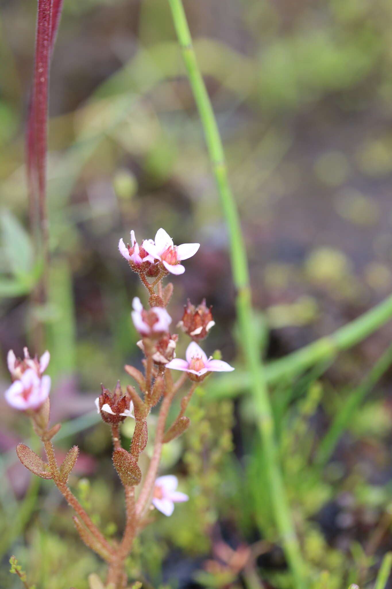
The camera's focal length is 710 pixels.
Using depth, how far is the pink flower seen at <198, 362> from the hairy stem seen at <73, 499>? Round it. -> 1 inch
